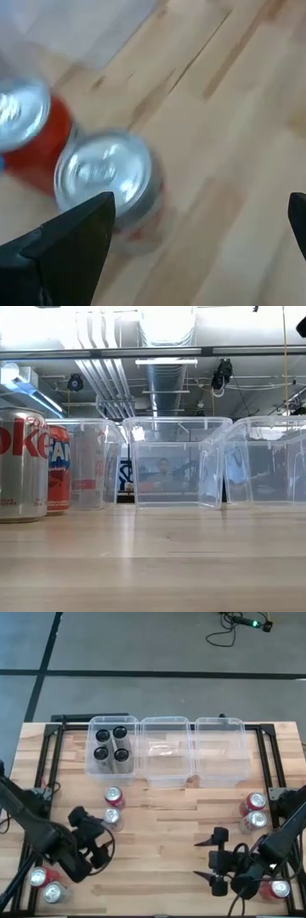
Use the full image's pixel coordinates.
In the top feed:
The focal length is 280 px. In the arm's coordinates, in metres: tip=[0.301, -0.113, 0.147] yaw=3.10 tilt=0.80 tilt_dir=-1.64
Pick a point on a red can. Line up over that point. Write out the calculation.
Red can: pixel (15, 127)
Where the gripper would land: (185, 252)
Error right in the image ≈ -0.108 m
Error up in the image ≈ 0.058 m
Image right, in the arm's axes = (cos(yaw), sin(yaw)) = (cos(3.10), sin(3.10)) = (-0.999, 0.042)
Image up, in the arm's axes = (-sin(yaw), cos(yaw)) = (-0.042, -0.999)
Move = error right × image right + error up × image up = -0.108 × (-0.999, 0.042) + 0.058 × (-0.042, -0.999) = (0.105, -0.062) m
Target = tip + move = (0.301, -0.113) + (0.105, -0.062) = (0.406, -0.175) m
Length of the move = √(0.105² + (-0.062)²) = 0.122 m
Lined up before the move (within 0.02 m)? 0.122 ≥ 0.02, so no
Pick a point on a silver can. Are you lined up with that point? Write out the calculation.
Silver can: pixel (108, 173)
Where the gripper would land: (185, 252)
Error right in the image ≈ -0.048 m
Error up in the image ≈ 0.028 m
Image right, in the arm's axes = (cos(yaw), sin(yaw)) = (cos(3.10), sin(3.10)) = (-0.999, 0.042)
Image up, in the arm's axes = (-sin(yaw), cos(yaw)) = (-0.042, -0.999)
Move = error right × image right + error up × image up = -0.048 × (-0.999, 0.042) + 0.028 × (-0.042, -0.999) = (0.047, -0.030) m
Target = tip + move = (0.301, -0.113) + (0.047, -0.030) = (0.348, -0.143) m
Length of the move = √(0.047² + (-0.030)²) = 0.056 m
Lined up (within 0.02 m)? 0.056 ≥ 0.02, so no
